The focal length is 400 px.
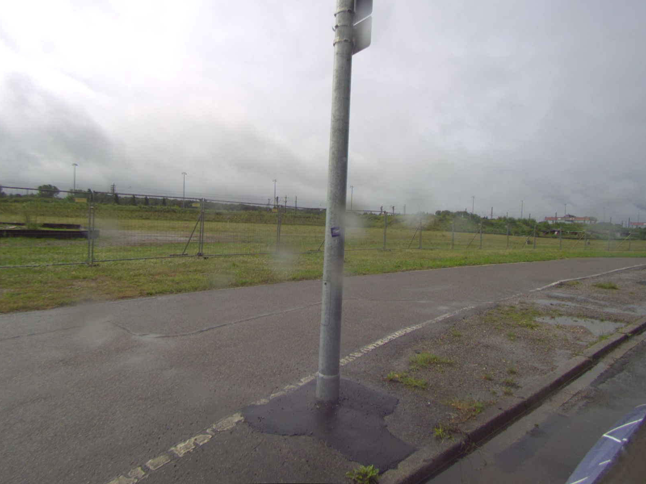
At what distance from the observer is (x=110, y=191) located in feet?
34.9

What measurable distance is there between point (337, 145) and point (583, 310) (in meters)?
7.18

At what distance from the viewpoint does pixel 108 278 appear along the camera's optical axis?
8141 mm

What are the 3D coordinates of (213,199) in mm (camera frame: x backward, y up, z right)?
(-13260, 1386, -3707)

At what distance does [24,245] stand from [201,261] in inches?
444

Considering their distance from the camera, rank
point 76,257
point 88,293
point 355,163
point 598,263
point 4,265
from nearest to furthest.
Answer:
1. point 355,163
2. point 88,293
3. point 4,265
4. point 76,257
5. point 598,263

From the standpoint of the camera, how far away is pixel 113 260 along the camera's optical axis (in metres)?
11.4

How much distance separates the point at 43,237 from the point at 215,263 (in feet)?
56.1

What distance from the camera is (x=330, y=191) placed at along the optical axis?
3243 millimetres

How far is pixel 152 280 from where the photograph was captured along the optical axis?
25.9 ft

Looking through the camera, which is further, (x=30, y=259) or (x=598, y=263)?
(x=598, y=263)

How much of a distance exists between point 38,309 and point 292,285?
14.8 feet

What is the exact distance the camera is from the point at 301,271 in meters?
10.0

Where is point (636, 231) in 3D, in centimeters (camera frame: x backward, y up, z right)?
(-3904, 91, 2867)

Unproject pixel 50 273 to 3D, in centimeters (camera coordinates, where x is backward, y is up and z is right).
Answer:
(-829, -66, -591)

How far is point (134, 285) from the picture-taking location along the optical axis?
7306mm

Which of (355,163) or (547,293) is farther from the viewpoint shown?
(547,293)

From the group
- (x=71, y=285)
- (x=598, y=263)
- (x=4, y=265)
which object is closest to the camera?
(x=71, y=285)

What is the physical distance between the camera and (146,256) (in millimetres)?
12919

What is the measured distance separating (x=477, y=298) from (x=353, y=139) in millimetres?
6428

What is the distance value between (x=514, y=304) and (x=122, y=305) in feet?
23.7

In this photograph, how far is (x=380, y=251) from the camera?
19.4m
